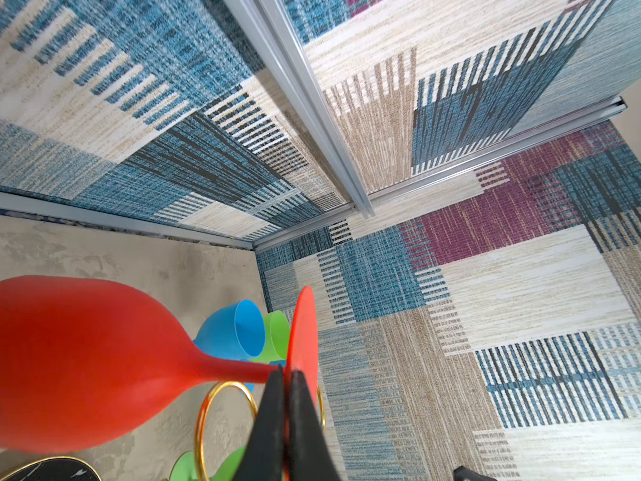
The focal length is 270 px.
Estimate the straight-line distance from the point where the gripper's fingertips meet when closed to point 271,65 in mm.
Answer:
225

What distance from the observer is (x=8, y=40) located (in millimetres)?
175

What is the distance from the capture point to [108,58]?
215 millimetres

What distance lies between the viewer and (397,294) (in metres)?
0.776

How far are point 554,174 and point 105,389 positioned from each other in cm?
89.6

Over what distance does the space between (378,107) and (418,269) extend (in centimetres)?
47.2

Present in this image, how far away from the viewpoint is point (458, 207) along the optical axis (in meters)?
0.754

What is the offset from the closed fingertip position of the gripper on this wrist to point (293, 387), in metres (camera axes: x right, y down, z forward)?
(0.004, -0.006, -0.010)

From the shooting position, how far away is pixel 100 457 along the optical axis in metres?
0.311

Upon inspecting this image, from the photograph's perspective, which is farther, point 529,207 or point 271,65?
point 529,207

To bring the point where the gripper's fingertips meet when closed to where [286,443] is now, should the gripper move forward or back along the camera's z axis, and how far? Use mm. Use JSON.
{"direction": "back", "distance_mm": 26}

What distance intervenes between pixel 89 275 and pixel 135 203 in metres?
0.137

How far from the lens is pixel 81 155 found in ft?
0.988

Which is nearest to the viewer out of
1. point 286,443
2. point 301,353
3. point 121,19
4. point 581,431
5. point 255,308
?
point 286,443

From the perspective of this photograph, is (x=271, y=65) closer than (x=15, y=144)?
Yes

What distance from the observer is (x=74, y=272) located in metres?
0.335

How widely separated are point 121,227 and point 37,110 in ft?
0.794

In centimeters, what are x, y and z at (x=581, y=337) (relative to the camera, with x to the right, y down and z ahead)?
(55.0, 19.1, 65.6)

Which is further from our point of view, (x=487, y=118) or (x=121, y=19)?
(x=487, y=118)

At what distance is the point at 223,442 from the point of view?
0.506 meters

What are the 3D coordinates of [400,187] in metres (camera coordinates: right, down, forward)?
(0.216, -0.140, 0.777)

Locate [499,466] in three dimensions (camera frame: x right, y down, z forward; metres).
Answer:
(0.397, 0.474, 0.677)

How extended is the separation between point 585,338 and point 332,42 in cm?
76.6

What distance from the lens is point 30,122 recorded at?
0.238m

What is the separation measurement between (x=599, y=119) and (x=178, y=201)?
0.938 metres

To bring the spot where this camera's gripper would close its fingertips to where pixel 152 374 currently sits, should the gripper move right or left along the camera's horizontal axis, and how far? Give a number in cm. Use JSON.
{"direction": "left", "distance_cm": 6.4}

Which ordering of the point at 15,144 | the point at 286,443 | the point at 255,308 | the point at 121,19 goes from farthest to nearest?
the point at 255,308 → the point at 15,144 → the point at 121,19 → the point at 286,443
